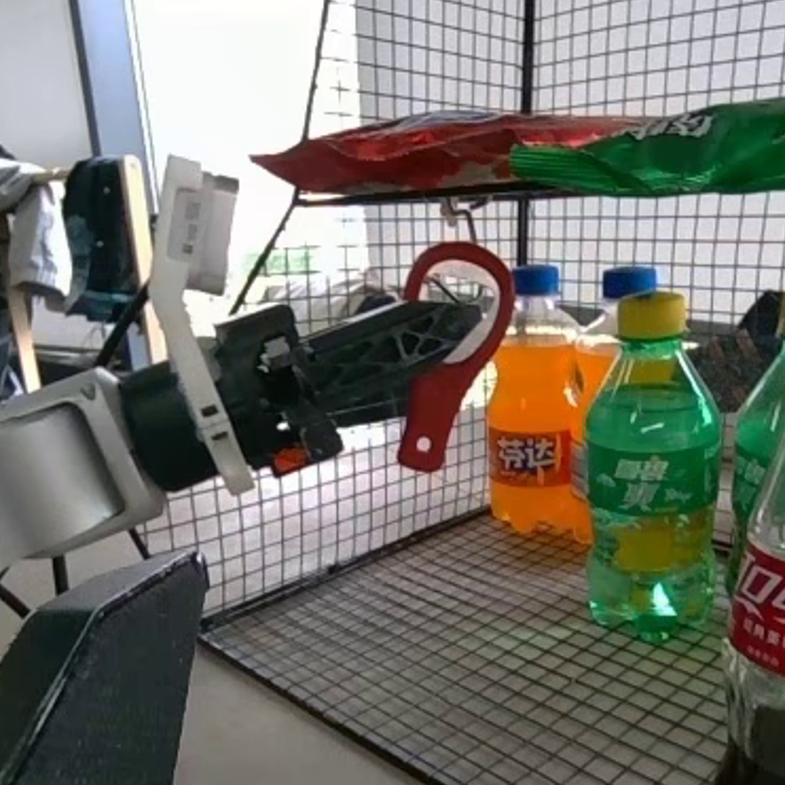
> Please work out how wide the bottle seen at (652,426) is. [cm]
I'd put it at 5.7 centimeters.
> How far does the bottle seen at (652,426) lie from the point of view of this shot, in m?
Looks like 0.361 meters.
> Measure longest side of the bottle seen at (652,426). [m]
Somewhere around 0.162 meters.
